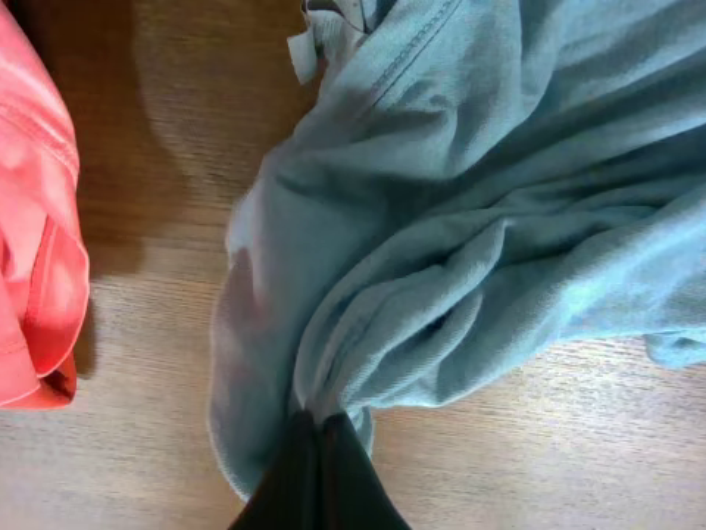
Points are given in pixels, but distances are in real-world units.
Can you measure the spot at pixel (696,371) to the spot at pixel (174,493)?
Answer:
283 mm
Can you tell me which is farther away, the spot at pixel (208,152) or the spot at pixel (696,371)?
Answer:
the spot at pixel (696,371)
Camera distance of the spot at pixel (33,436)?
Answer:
258 mm
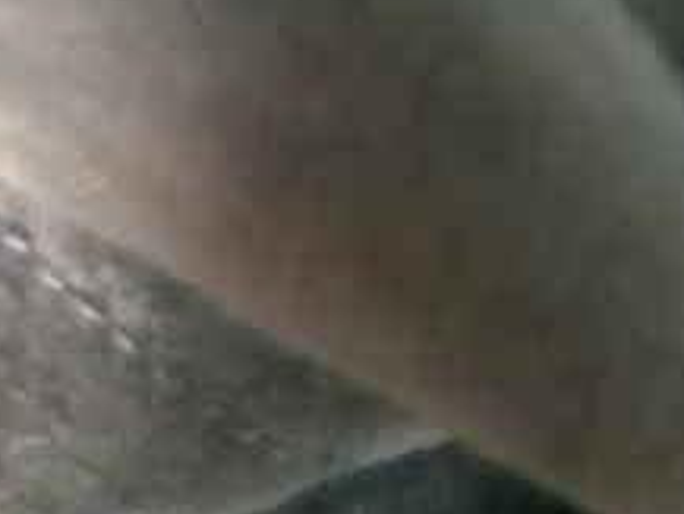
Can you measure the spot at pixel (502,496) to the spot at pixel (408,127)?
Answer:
39 mm
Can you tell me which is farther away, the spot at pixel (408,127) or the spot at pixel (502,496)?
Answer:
the spot at pixel (502,496)
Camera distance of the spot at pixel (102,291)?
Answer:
82 mm
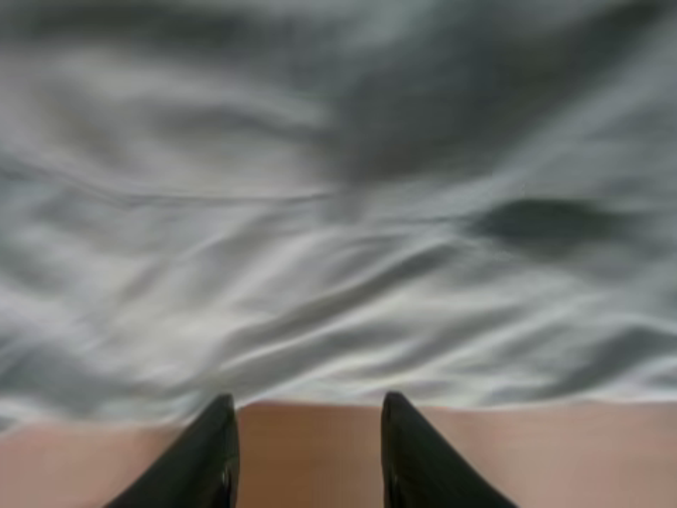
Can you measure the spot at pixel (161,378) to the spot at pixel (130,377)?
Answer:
12 mm
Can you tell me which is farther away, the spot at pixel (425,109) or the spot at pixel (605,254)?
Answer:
the spot at pixel (605,254)
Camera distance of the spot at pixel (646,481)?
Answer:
232 mm
